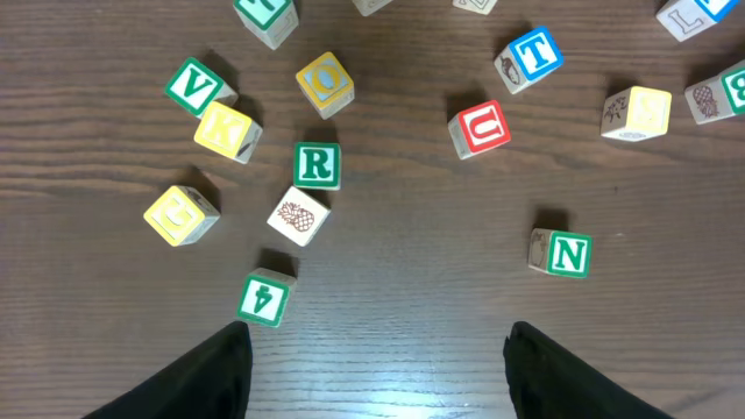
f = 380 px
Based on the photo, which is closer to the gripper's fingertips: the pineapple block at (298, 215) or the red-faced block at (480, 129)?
pineapple block
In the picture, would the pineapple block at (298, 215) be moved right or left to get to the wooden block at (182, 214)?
left
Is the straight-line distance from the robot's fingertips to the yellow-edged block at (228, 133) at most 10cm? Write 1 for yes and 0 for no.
0
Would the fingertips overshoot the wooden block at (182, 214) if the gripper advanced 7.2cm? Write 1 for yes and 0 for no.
0
